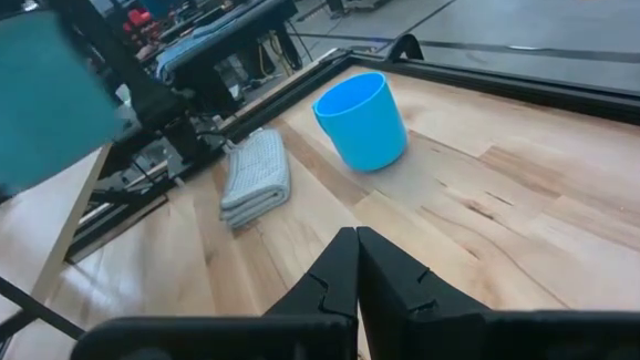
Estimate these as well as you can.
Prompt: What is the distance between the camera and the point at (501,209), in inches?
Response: 12.0 in.

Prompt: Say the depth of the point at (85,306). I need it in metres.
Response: 0.501 m.

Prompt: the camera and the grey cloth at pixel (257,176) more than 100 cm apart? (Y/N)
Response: N.

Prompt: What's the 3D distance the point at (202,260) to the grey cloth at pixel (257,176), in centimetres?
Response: 13.7 cm.

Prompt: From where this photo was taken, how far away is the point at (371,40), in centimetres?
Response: 359.5 cm.

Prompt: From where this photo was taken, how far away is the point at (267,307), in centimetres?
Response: 34.5 cm.

